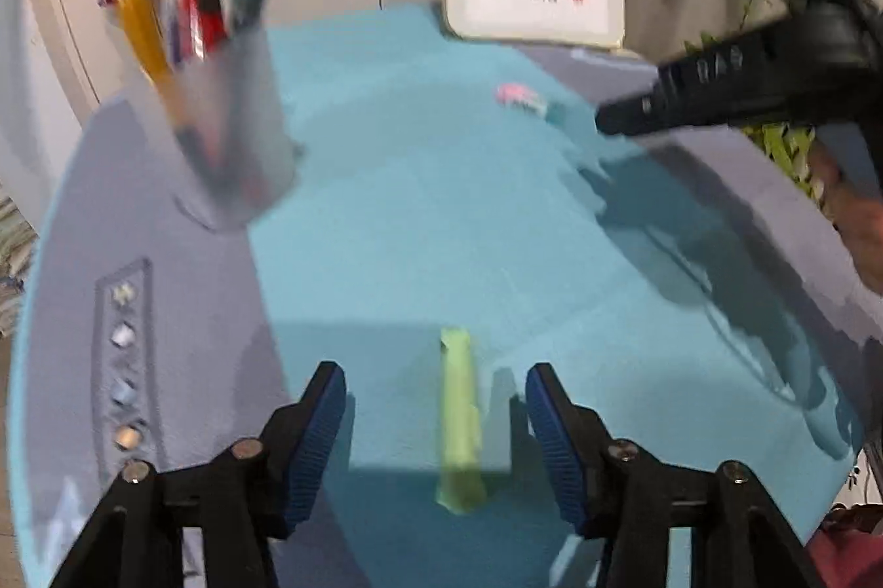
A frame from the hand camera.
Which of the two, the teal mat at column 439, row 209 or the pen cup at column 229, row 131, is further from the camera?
teal mat
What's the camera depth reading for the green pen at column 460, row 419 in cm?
14
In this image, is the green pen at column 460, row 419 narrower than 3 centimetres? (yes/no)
yes
